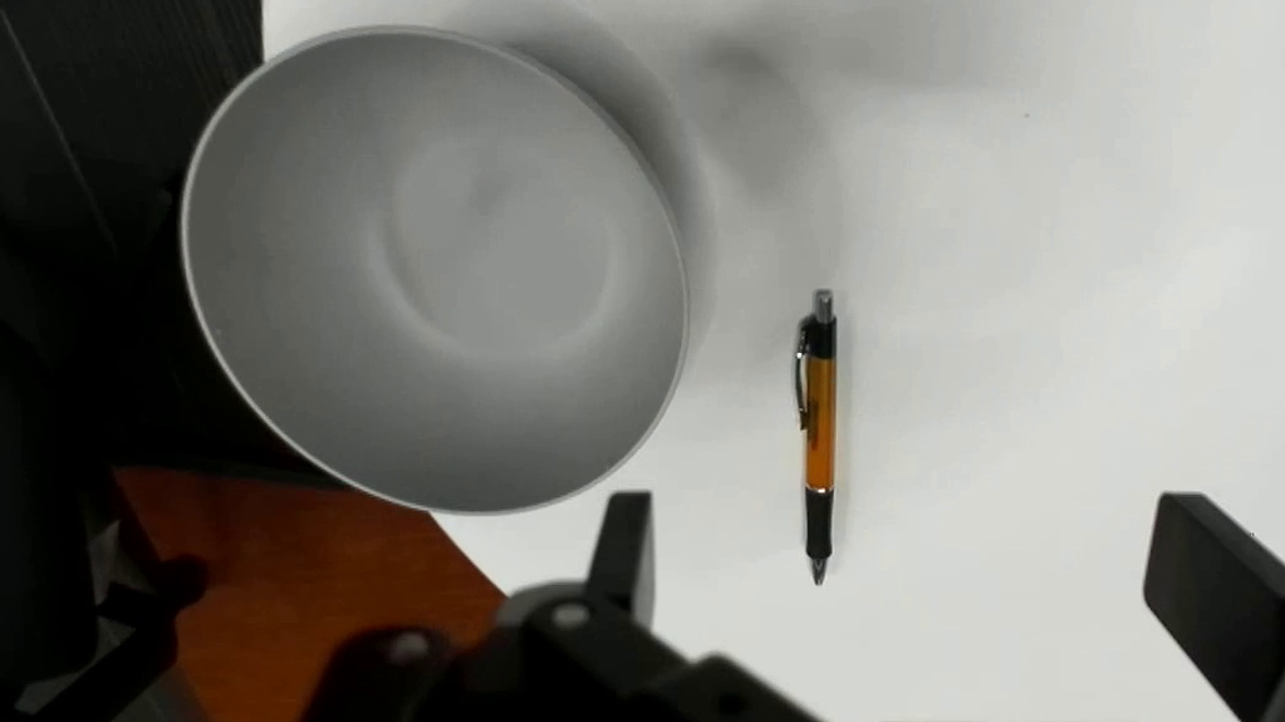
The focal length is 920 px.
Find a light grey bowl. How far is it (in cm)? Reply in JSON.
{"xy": [454, 270], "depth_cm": 36.4}
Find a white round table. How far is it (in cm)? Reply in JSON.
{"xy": [1069, 283], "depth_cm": 35.7}
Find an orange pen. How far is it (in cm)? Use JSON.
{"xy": [819, 427], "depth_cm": 38.4}
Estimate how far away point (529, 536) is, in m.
0.430
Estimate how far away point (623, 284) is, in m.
0.353
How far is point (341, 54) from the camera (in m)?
0.276
